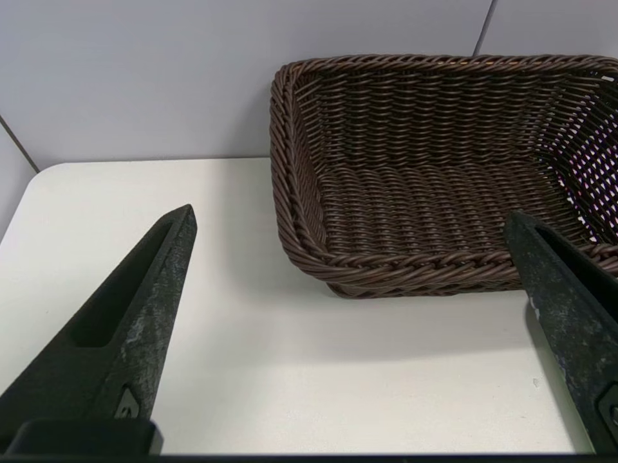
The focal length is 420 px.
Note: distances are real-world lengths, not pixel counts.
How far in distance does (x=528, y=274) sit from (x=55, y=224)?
0.377 m

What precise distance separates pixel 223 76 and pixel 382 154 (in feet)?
0.509

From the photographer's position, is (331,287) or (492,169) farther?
(492,169)

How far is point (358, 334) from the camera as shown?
0.304 metres

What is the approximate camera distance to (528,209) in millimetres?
361

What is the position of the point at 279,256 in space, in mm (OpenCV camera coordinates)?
(-25, 21, 344)

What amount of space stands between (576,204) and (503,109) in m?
0.106

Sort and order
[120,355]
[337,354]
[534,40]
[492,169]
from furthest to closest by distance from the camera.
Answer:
[492,169]
[534,40]
[337,354]
[120,355]

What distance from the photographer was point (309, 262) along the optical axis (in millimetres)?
226

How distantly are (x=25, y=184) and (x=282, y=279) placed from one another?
0.272 metres

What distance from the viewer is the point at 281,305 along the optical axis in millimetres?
318

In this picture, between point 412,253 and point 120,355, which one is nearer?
point 120,355

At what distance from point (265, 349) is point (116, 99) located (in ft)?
0.803

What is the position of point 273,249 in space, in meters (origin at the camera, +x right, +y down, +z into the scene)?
(-0.029, 0.015, 0.349)

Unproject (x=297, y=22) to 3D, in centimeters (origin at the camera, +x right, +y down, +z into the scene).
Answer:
(-0.8, -15.7, 31.2)

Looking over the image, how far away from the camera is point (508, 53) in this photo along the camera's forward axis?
0.337m

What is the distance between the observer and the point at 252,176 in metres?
0.400

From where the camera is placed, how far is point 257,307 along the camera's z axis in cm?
31.7

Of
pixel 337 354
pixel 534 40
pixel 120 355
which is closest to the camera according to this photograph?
pixel 120 355

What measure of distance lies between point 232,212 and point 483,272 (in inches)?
8.86

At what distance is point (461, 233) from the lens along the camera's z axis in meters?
0.346

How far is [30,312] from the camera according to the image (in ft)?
1.026

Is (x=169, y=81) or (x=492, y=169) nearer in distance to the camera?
(x=169, y=81)
